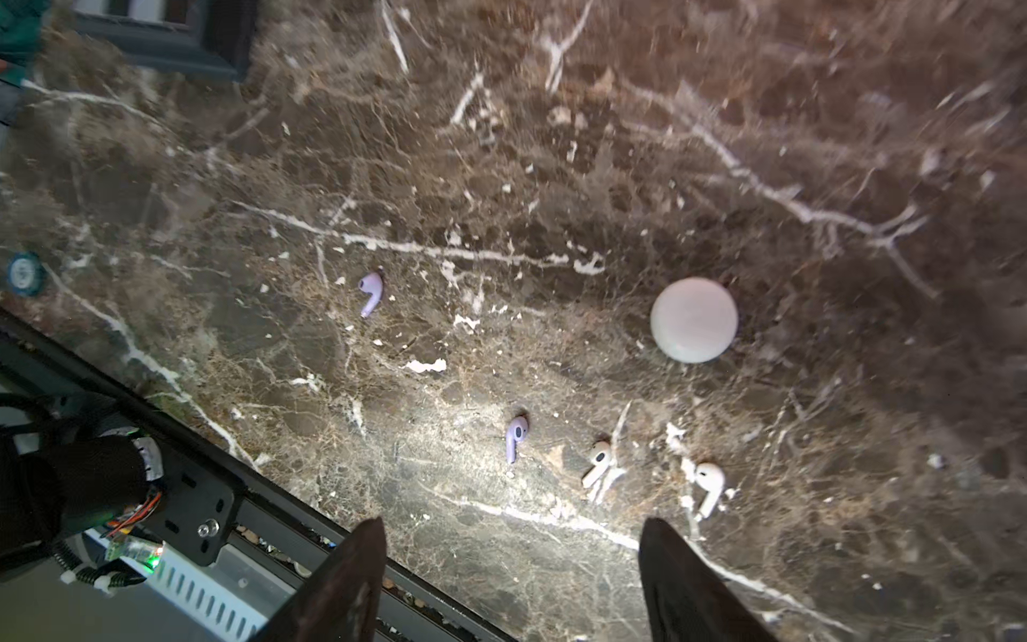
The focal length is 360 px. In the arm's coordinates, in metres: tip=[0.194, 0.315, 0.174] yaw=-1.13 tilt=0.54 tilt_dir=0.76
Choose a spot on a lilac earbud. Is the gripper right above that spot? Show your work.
Lilac earbud: at (519, 426)
Going straight down, the gripper lands at: (553, 419)
Error right in the picture ≈ -0.023 m
Error up in the picture ≈ -0.004 m
Picture right, in the arm's axes = (cos(yaw), sin(yaw)) = (cos(-1.13), sin(-1.13)) = (0.427, -0.904)
Picture up, in the arm's axes = (-sin(yaw), cos(yaw)) = (0.904, 0.427)
Move = error right × picture right + error up × picture up = -0.023 × (0.427, -0.904) + (-0.004) × (0.904, 0.427) = (-0.013, 0.019) m
New position = tip + move = (0.194, 0.315) + (-0.013, 0.019) = (0.181, 0.334) m
Length of the move = √((-0.013)² + 0.019²) = 0.023 m
Lined up (within 0.02 m)? 0.023 ≥ 0.02, so no
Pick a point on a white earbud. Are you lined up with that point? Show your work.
White earbud: at (707, 471)
Going straight down, the gripper lands at: (553, 419)
Error right in the picture ≈ 0.099 m
Error up in the picture ≈ -0.025 m
Picture right, in the arm's axes = (cos(yaw), sin(yaw)) = (cos(-1.13), sin(-1.13)) = (0.427, -0.904)
Picture up, in the arm's axes = (-sin(yaw), cos(yaw)) = (0.904, 0.427)
Move = error right × picture right + error up × picture up = 0.099 × (0.427, -0.904) + (-0.025) × (0.904, 0.427) = (0.020, -0.100) m
New position = tip + move = (0.194, 0.315) + (0.020, -0.100) = (0.214, 0.215) m
Length of the move = √(0.020² + (-0.100)²) = 0.102 m
Lined up (within 0.02 m)? 0.102 ≥ 0.02, so no
